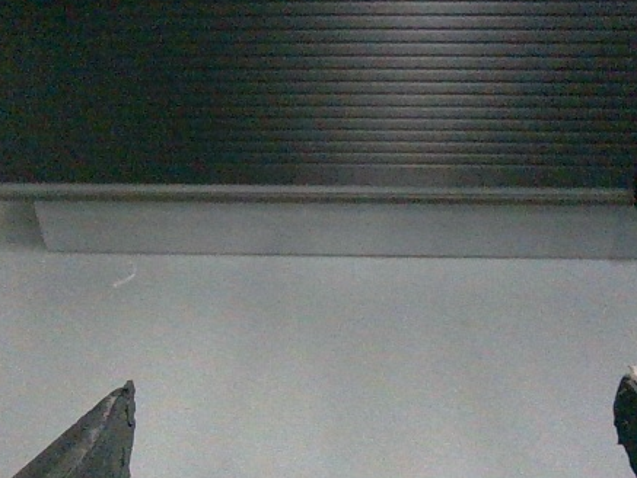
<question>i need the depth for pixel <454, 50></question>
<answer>approx. 1.023 m</answer>
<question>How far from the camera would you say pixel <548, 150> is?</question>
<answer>approx. 1.098 m</answer>
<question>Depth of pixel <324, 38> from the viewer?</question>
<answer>approx. 1.036 m</answer>
